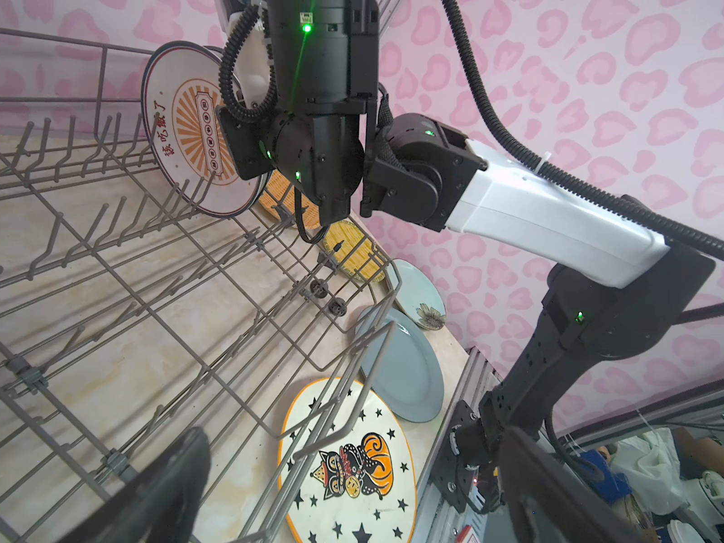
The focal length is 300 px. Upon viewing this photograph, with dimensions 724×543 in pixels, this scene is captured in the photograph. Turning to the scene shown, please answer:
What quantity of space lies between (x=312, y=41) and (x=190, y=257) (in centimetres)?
36.5

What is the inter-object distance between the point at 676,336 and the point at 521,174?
0.670 meters

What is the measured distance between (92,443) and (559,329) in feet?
1.561

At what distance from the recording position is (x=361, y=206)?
23.0 centimetres

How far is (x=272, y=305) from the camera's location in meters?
0.487

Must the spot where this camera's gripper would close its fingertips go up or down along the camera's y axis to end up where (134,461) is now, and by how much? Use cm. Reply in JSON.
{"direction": "down", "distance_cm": 12.0}

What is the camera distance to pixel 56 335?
0.289 meters

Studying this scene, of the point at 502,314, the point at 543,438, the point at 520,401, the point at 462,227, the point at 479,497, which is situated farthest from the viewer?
the point at 502,314

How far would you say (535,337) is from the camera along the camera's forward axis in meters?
0.387

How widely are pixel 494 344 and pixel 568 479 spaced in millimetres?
816

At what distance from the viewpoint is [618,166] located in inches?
24.32

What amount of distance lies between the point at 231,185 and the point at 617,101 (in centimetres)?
71.6

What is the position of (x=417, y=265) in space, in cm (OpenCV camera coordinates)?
(15.5, -1.5, 86.7)

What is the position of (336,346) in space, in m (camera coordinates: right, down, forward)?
(-0.045, 0.121, 0.523)

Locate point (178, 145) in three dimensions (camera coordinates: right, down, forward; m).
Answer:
(-0.264, -0.169, 0.426)

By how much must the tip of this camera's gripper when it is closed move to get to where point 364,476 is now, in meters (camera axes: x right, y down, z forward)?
(0.006, 0.210, 0.320)

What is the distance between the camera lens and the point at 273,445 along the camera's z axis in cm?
37.0

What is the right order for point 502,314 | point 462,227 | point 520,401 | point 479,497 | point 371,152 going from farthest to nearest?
point 502,314 → point 479,497 → point 520,401 → point 462,227 → point 371,152

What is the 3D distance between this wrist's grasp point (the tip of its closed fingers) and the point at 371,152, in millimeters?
173

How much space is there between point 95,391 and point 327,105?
338 mm

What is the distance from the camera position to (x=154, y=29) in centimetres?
44.8

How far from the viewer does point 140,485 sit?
68 millimetres

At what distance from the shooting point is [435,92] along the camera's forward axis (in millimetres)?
738

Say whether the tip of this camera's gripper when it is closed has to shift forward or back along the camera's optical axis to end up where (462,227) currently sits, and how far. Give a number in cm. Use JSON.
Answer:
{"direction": "forward", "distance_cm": 14.9}

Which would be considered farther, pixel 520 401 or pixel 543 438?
pixel 543 438

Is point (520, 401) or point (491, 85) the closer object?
point (520, 401)

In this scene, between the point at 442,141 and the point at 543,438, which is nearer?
the point at 442,141
